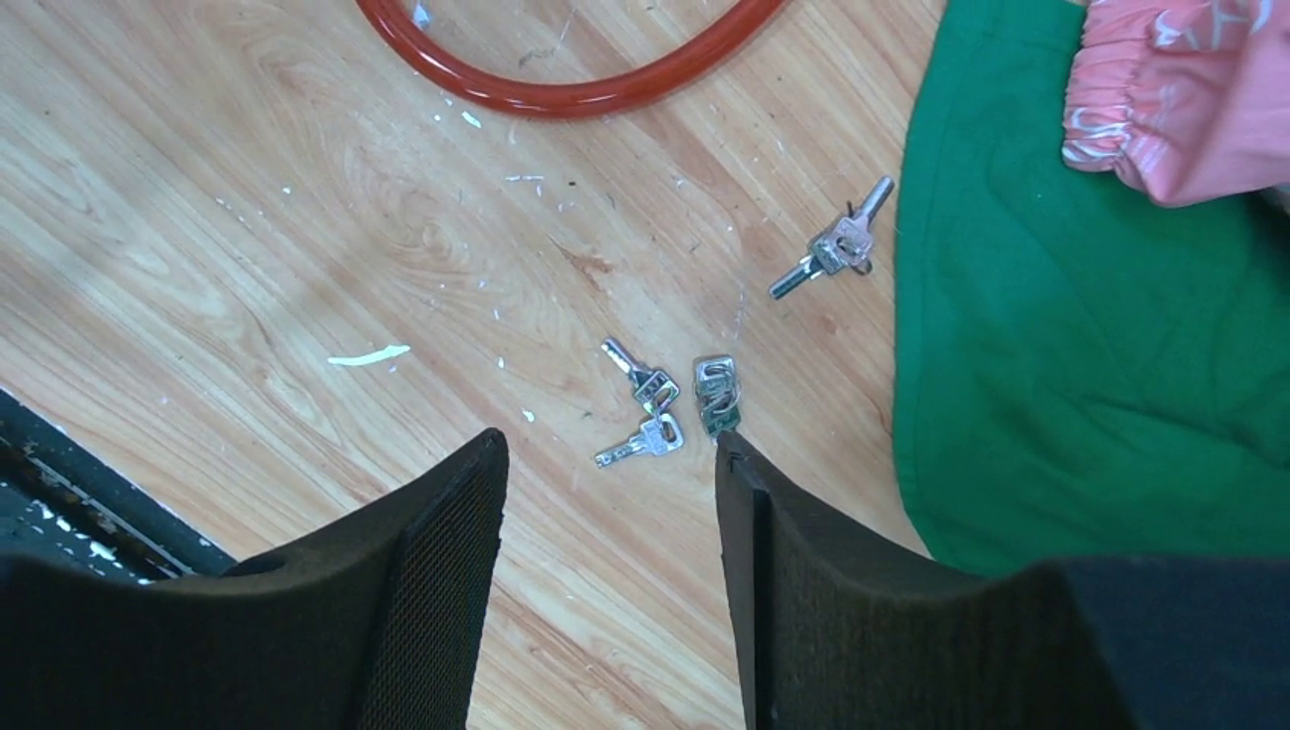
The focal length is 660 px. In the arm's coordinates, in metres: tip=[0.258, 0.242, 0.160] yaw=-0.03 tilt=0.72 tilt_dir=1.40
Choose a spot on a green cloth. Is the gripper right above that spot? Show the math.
Green cloth: pixel (1094, 304)
Going straight down, the gripper lands at: (584, 357)
Gap right in the image: about 0.236 m
Gap up in the image: about 0.024 m
Image right, in the arm's axes = (cos(yaw), sin(yaw)) = (cos(-0.03), sin(-0.03)) = (1.000, -0.030)
Image up, in the arm's axes = (-sin(yaw), cos(yaw)) = (0.030, 1.000)
Move = gap right * image right + gap up * image up = 0.236 * (1.000, -0.030) + 0.024 * (0.030, 1.000) = (0.237, 0.017) m
New position = tip + move = (0.258, 0.242) + (0.237, 0.017) = (0.495, 0.259) m
Distance to move = sqrt(0.237^2 + 0.017^2) = 0.238 m
Lined up (within 0.02 m)? 0.238 >= 0.02, so no
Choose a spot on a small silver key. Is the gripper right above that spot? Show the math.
Small silver key: pixel (840, 250)
Going straight down, the gripper lands at: (584, 357)
Gap right in the image: about 0.111 m
Gap up in the image: about 0.047 m
Image right, in the arm's axes = (cos(yaw), sin(yaw)) = (cos(-0.03), sin(-0.03)) = (1.000, -0.030)
Image up, in the arm's axes = (-sin(yaw), cos(yaw)) = (0.030, 1.000)
Move = gap right * image right + gap up * image up = 0.111 * (1.000, -0.030) + 0.047 * (0.030, 1.000) = (0.112, 0.044) m
New position = tip + move = (0.258, 0.242) + (0.112, 0.044) = (0.370, 0.286) m
Distance to move = sqrt(0.112^2 + 0.044^2) = 0.120 m
Lined up (within 0.02 m)? 0.120 >= 0.02, so no
